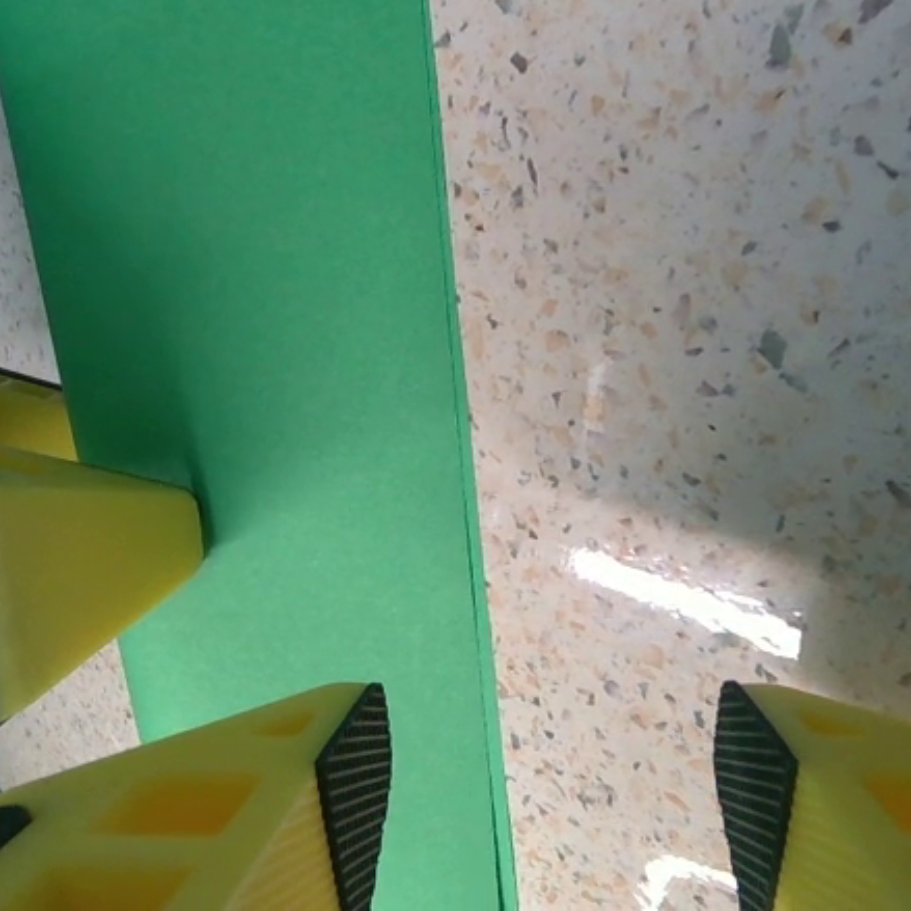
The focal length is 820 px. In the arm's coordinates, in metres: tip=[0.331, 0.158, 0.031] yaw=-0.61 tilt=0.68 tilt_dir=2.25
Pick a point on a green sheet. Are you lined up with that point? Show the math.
Green sheet: pixel (216, 81)
Where the gripper would land if lowered straight down: (661, 633)
Error right in the picture: about -0.078 m
Error up in the picture: about 0.076 m
Picture right, in the arm's axes = (cos(yaw), sin(yaw)) = (cos(-0.61), sin(-0.61)) = (0.820, -0.573)
Picture up, in the arm's axes = (-sin(yaw), cos(yaw)) = (0.573, 0.820)
Move = error right * picture right + error up * picture up = -0.078 * (0.820, -0.573) + 0.076 * (0.573, 0.820) = (-0.020, 0.107) m
New position = tip + move = (0.331, 0.158) + (-0.020, 0.107) = (0.311, 0.265) m
Length of the move = sqrt((-0.020)^2 + 0.107^2) = 0.109 m
Lined up (within 0.02 m)? 0.109 >= 0.02, so no
